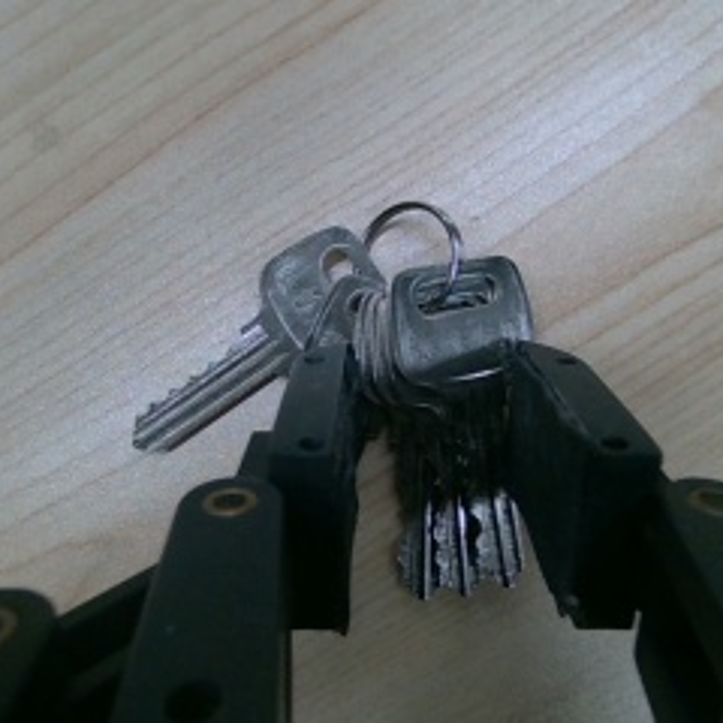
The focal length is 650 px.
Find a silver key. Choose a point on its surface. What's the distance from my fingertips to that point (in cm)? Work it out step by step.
Where the fingertips would meet: pixel (424, 399), depth ≈ 11.2 cm
Silver key: pixel (296, 284), depth ≈ 11.3 cm
Forward = object depth − fingertip depth = 11.3 − 11.2 = 0.1 cm
Right of the fingertips ≈ -2.2 cm
Down from the fingertips ≈ -2.0 cm
Total distance = √(forward² + right² + down²) = √(0.1² + (-2.2)² + (-2.0)²) = 3.0 cm
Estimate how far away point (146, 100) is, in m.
0.119
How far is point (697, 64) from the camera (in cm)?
11.3
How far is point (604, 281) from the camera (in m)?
0.112
